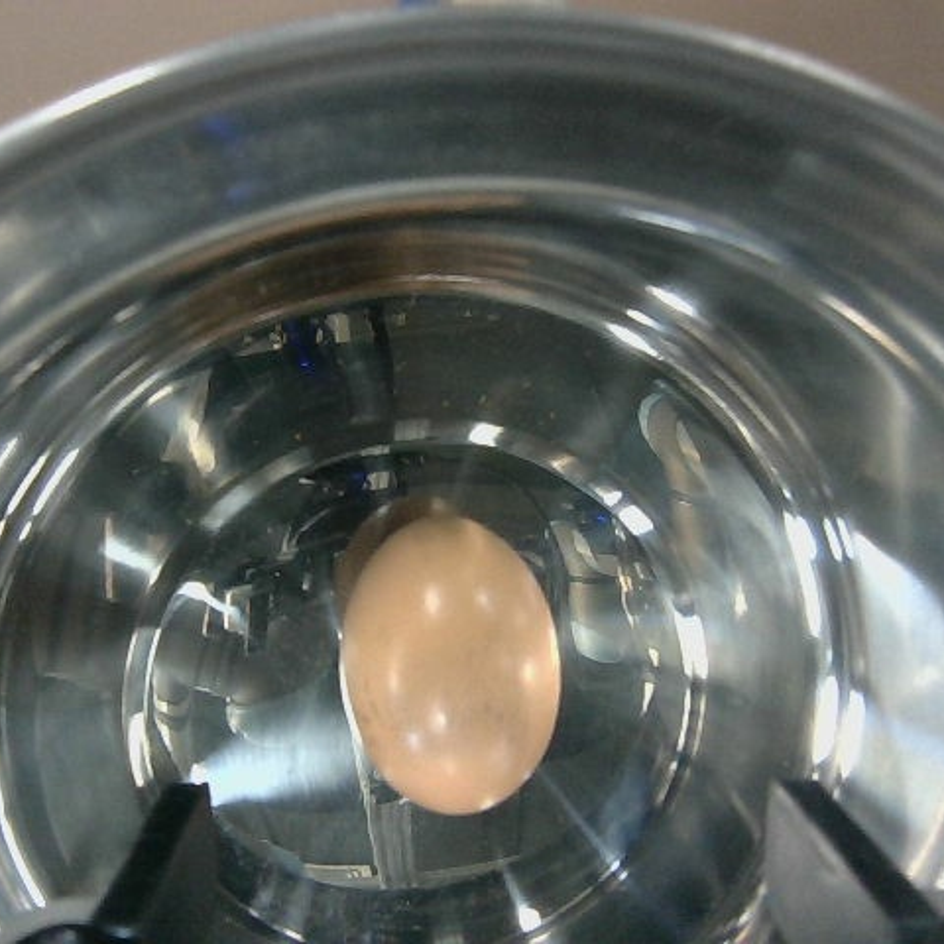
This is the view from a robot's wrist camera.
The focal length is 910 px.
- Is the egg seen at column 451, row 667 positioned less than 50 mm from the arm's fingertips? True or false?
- True
